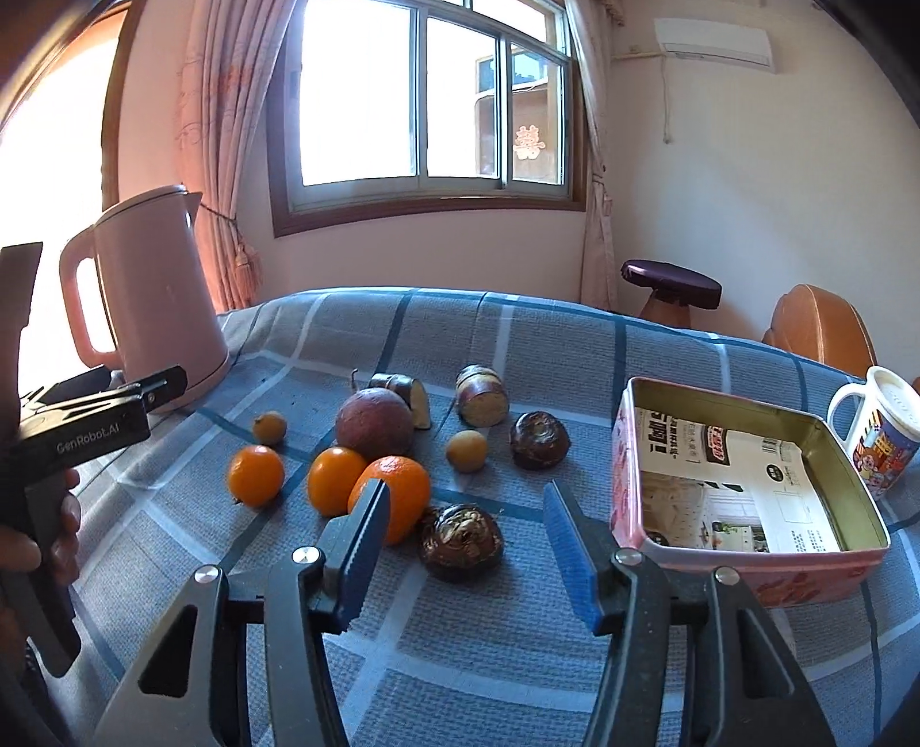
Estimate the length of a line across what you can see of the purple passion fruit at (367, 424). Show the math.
True size ~ 5.0 cm
Opposite edges: (334, 432), (412, 415)
Size in pixels = sqrt((412 - 334)**2 + (432 - 415)**2) = 80 px
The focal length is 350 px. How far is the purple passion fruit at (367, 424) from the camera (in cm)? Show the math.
Distance = focal length * true size / size in pixels = 350 * 5.0 / 80 = 21.9 cm
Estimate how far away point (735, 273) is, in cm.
163.6
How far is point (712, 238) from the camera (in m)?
1.661
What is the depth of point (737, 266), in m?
1.608
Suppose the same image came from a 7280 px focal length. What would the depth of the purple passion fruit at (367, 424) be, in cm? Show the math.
Distance = focal length * true size / size in pixels = 7280 * 5.0 / 80 = 455.0 cm
